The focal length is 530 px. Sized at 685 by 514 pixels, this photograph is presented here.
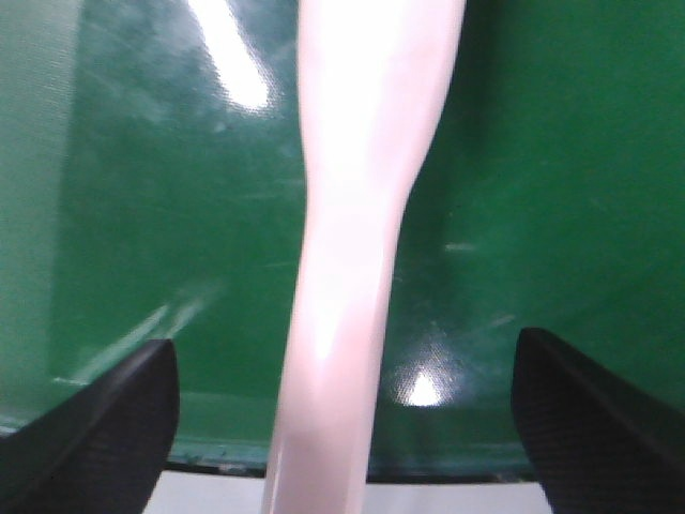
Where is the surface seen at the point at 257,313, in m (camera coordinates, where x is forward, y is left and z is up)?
(0.203, 0.032, -0.028)

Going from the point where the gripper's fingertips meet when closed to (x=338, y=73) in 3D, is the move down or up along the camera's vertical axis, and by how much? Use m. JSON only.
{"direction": "up", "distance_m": 0.068}

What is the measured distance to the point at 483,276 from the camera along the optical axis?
0.194 m

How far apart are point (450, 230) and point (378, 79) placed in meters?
0.083

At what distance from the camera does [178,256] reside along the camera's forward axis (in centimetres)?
19.8

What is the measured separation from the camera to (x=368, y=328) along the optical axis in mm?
126

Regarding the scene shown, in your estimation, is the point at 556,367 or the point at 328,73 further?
the point at 328,73

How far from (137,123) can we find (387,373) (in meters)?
0.130

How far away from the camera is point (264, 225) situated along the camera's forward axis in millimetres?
193

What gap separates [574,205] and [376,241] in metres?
0.095

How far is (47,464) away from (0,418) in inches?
6.88

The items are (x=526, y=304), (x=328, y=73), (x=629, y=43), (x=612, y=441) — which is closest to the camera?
(x=612, y=441)

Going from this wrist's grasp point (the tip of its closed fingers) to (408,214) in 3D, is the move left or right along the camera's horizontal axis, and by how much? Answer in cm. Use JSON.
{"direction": "right", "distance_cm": 2.4}

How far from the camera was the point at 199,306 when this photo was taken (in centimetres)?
20.4

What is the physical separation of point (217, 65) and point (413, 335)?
0.120 metres

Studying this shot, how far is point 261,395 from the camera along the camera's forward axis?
0.697 feet

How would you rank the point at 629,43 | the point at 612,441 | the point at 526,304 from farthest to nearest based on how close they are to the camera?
the point at 526,304
the point at 629,43
the point at 612,441

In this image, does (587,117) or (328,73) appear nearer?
(328,73)

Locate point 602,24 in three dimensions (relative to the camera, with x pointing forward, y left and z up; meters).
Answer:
(0.170, -0.083, 0.068)

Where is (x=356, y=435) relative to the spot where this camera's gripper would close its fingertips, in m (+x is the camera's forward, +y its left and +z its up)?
(0.005, -0.003, -0.016)

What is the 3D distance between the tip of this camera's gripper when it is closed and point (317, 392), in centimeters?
1.0

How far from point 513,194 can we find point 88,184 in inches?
5.96

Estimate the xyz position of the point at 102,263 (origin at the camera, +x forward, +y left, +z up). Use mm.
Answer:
(201, 90, -9)

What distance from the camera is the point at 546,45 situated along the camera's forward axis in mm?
172

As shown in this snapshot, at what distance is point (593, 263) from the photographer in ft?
0.623

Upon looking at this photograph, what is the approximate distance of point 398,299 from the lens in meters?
0.198
